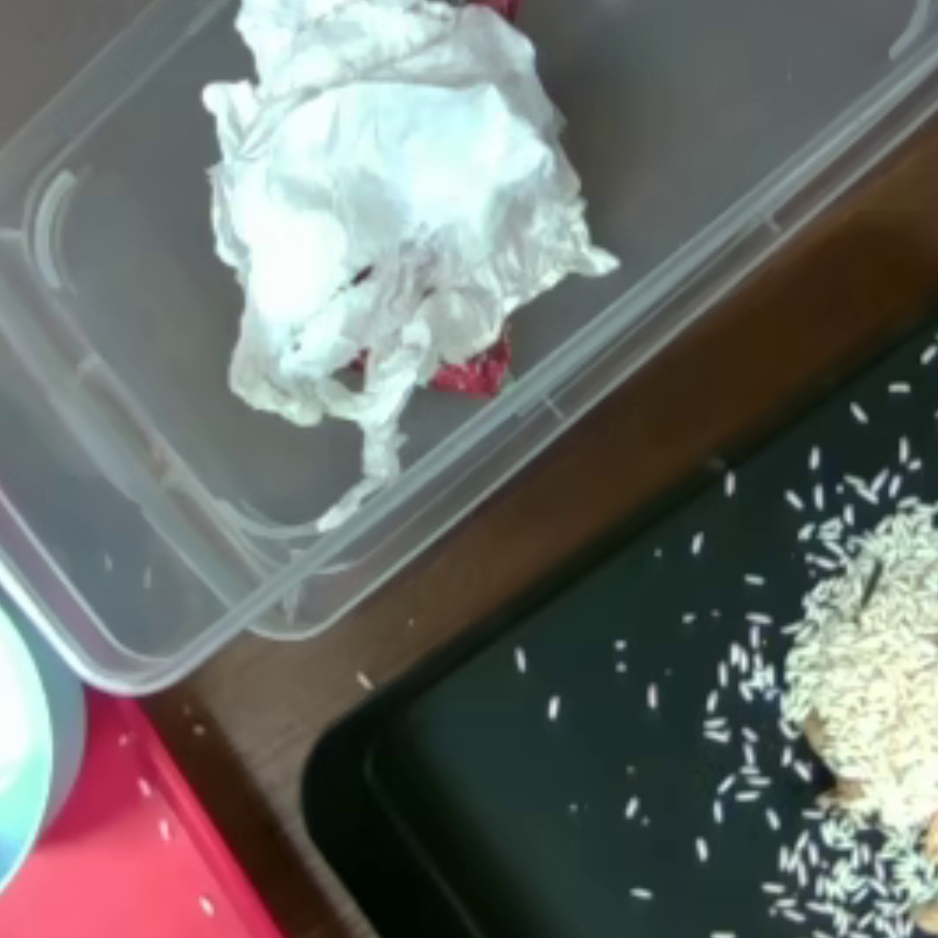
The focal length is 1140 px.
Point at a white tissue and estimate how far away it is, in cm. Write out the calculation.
Position in the image: (393, 176)
Opposite edges: (229, 261), (559, 134)
Size in pixels = √((559 − 229)² + (261 − 134)²) = 354 px
Real size ≈ 10.0 cm
Distance from the camera = focal length × real size ÷ size in pixels = 1140 × 10.0 ÷ 354 = 32.2 cm
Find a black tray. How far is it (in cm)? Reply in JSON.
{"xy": [488, 855], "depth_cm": 34.9}
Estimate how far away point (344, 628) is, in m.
0.360
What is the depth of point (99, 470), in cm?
34.3
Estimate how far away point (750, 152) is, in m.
0.344
